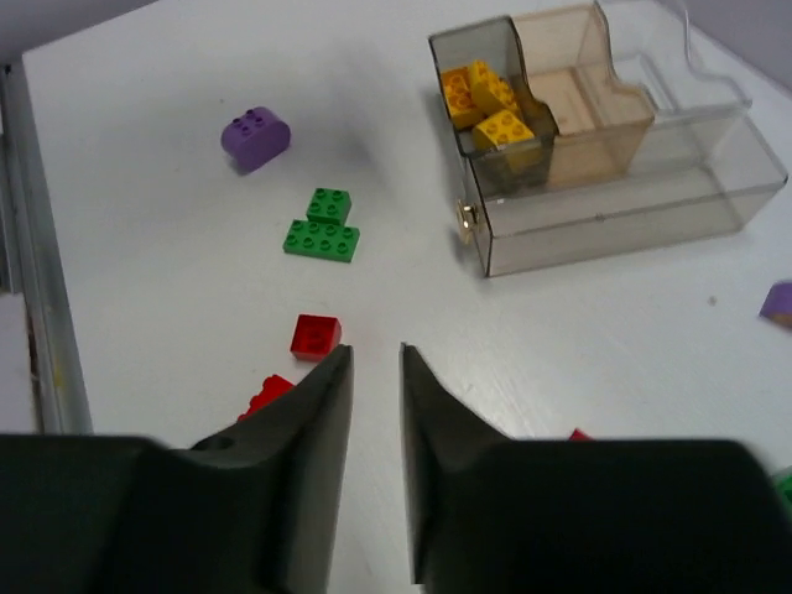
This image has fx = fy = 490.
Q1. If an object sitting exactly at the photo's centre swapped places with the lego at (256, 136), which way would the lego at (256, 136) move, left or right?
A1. right

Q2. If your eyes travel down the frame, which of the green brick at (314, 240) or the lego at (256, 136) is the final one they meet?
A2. the green brick

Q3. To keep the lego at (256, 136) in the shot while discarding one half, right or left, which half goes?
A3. right

